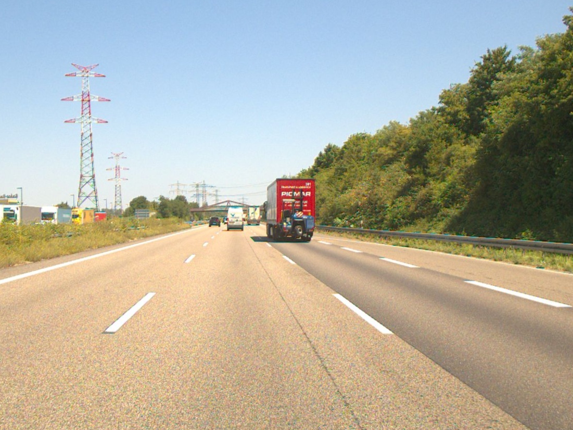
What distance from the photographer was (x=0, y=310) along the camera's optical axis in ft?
45.0

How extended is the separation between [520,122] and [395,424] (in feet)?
126

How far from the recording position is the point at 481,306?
583 inches

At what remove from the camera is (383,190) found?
71060mm

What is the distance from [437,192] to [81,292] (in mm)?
42413

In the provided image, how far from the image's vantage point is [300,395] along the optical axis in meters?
7.21

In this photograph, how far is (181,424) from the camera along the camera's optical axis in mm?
6242

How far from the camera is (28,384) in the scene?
7.61 metres

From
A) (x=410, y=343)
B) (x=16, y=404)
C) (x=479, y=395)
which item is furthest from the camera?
(x=410, y=343)

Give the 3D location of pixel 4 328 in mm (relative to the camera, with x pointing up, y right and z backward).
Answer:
(-1489, -3892, -11480)

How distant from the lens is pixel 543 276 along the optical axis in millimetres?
22422

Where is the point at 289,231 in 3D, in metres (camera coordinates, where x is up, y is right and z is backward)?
(-1.01, 0.20, -54.41)

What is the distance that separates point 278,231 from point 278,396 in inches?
1863

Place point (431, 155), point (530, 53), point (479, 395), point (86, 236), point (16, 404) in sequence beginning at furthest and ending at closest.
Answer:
point (431, 155), point (530, 53), point (86, 236), point (479, 395), point (16, 404)

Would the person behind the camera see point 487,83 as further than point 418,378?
Yes

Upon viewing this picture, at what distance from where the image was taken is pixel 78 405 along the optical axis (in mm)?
6779

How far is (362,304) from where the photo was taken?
15063 millimetres

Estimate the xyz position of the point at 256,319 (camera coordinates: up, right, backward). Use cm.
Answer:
(-151, -46, -1275)

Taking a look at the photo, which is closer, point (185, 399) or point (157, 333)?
point (185, 399)

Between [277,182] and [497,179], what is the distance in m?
14.0

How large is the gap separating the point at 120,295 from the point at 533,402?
34.7 ft

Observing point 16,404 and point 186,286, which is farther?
point 186,286

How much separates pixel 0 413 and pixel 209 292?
35.4ft
